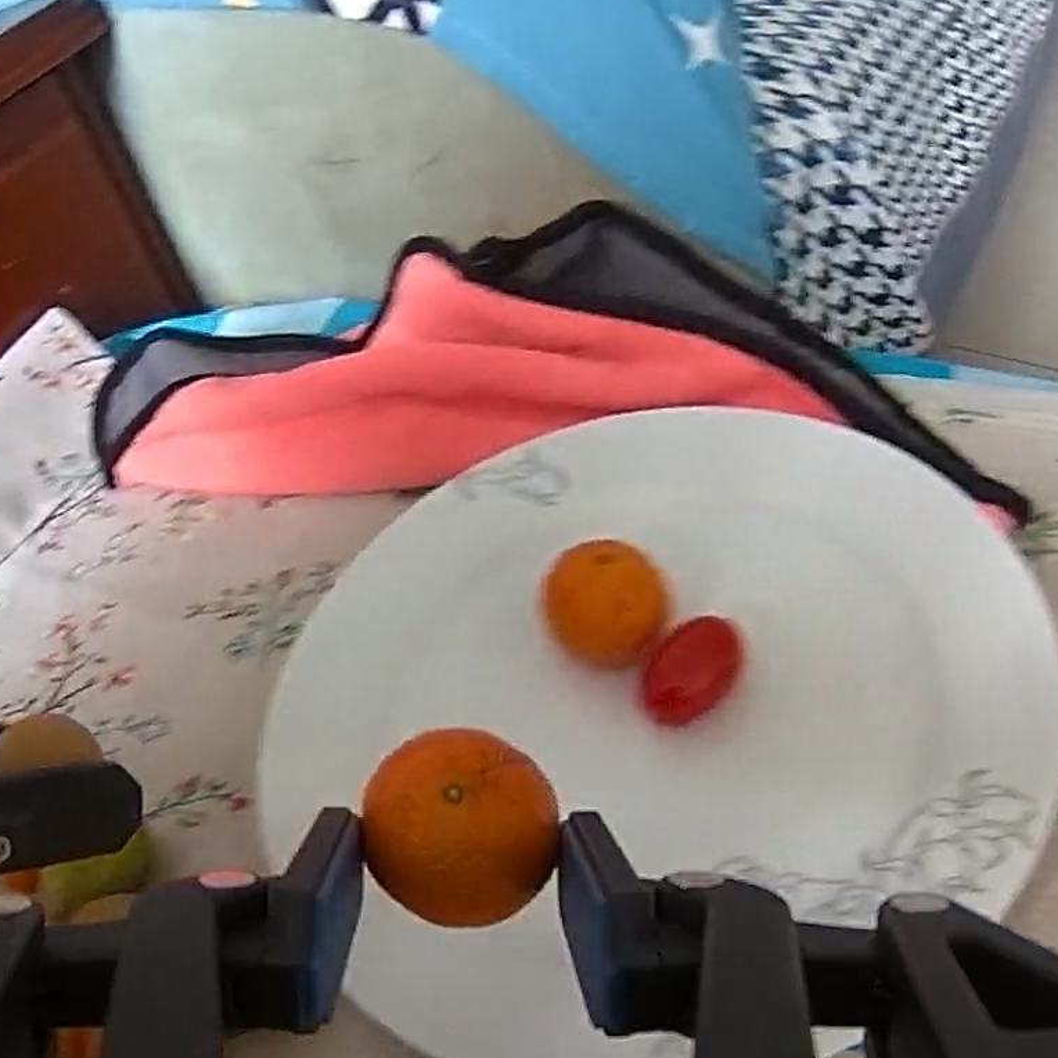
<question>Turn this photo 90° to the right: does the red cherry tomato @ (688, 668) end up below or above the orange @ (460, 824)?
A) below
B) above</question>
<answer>A)</answer>
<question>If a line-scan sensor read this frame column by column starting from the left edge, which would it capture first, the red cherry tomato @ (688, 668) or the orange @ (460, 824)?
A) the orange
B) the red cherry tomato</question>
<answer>A)</answer>
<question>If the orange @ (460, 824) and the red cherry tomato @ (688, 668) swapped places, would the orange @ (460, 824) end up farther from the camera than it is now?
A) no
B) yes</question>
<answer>B)</answer>
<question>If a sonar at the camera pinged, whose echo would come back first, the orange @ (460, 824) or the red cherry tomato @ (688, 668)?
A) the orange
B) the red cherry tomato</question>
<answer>A)</answer>
